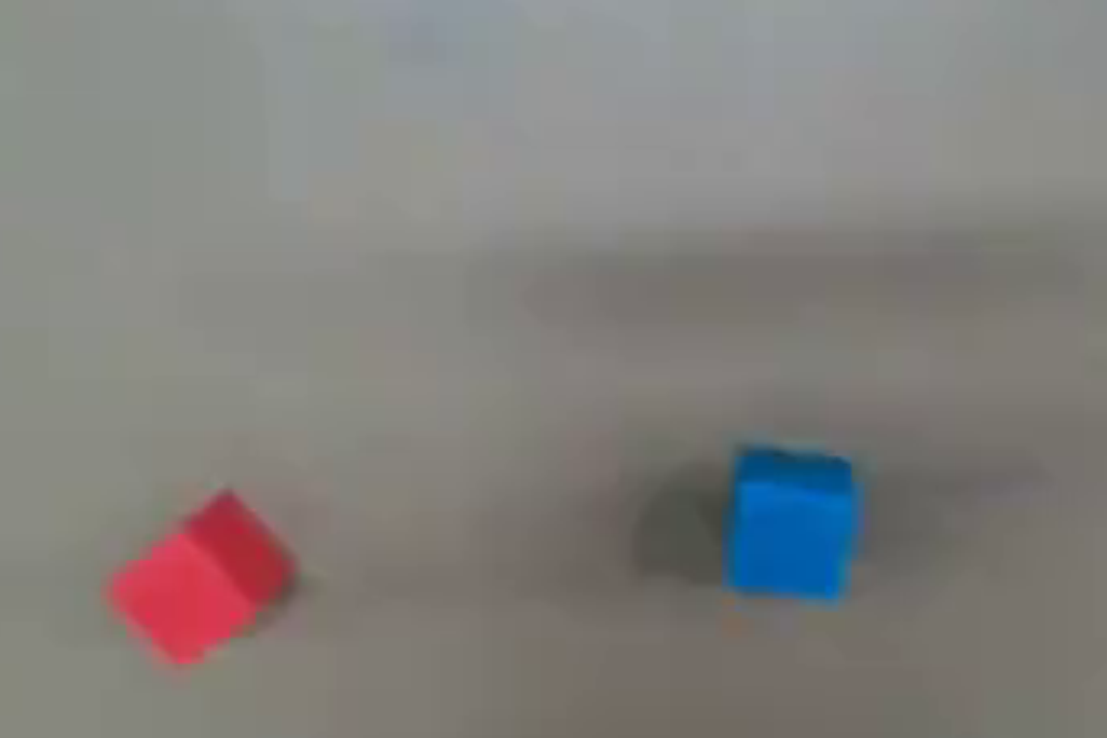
If a laser pointer's dot moved from the blue block @ column 788, row 522 to the red block @ column 199, row 581 on a screen displaying this picture, would it travel left or right? Answer: left
If I'm looking into the lens and want the red block @ column 199, row 581 moved next to the blue block @ column 788, row 522, do I move it to my right or left? Answer: left
